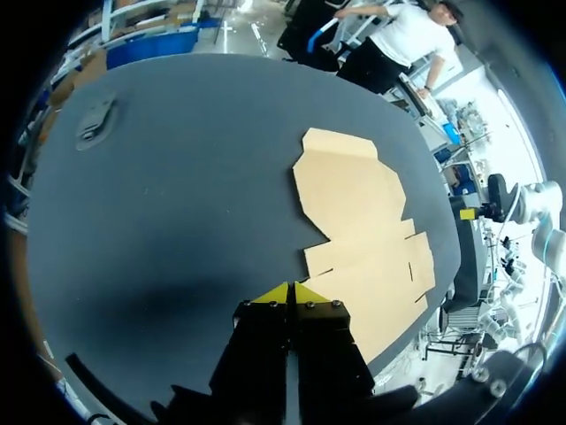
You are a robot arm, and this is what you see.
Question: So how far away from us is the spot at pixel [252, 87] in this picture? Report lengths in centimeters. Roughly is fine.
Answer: 27 centimeters

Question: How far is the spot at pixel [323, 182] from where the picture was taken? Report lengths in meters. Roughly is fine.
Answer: 0.27 meters

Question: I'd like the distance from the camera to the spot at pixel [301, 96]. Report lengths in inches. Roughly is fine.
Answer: 12 inches

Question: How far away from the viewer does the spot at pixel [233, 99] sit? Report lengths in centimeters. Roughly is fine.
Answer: 24 centimeters

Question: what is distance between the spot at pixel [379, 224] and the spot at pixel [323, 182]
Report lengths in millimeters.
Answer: 129 millimeters

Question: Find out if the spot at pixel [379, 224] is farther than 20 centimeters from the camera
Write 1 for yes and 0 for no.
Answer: 1

